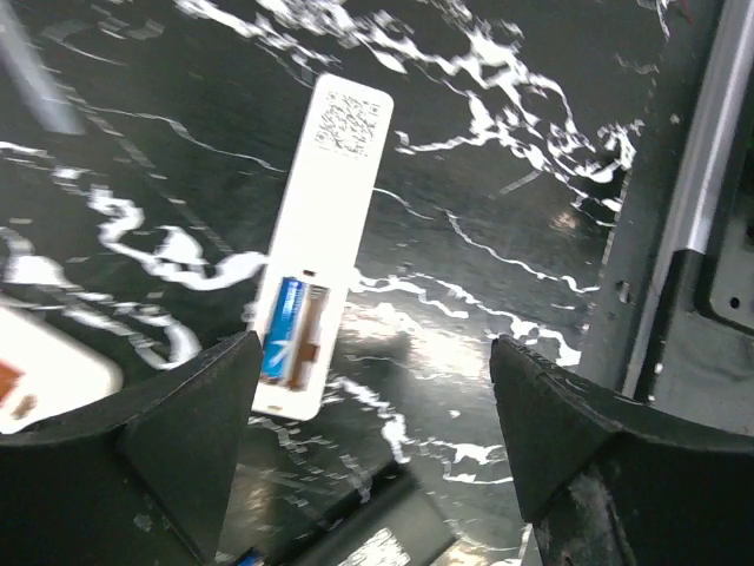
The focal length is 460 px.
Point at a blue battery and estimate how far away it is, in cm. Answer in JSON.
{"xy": [278, 342], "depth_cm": 20.3}
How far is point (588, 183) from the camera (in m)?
0.241
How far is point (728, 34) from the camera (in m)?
0.265
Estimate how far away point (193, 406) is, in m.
0.097
